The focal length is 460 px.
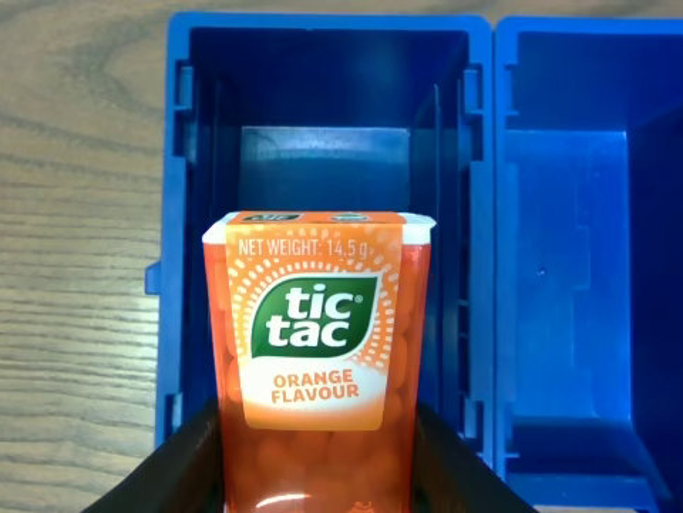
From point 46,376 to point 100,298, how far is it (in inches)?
1.75

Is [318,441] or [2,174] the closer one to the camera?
[318,441]

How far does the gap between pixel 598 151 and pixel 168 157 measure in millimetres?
193

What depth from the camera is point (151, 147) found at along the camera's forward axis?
215 millimetres

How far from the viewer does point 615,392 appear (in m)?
0.22

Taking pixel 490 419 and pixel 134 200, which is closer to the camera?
pixel 490 419

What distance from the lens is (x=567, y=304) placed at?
21.8 centimetres

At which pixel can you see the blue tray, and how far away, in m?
(182, 214), 0.131 m

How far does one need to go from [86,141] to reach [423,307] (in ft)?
0.66

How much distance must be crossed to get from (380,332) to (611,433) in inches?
7.31

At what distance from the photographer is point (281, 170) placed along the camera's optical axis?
20.9 cm

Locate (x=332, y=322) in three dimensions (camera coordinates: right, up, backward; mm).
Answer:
(-2, -11, -78)

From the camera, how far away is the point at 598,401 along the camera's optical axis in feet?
0.71

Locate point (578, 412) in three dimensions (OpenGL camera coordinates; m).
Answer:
(0.106, -0.070, -0.215)

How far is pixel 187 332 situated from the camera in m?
0.14

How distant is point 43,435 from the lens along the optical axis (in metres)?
0.20

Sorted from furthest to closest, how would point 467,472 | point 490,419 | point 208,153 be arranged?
point 208,153 → point 490,419 → point 467,472

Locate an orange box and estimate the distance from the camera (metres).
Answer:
(318, 342), 0.079 metres

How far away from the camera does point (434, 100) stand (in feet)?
0.57
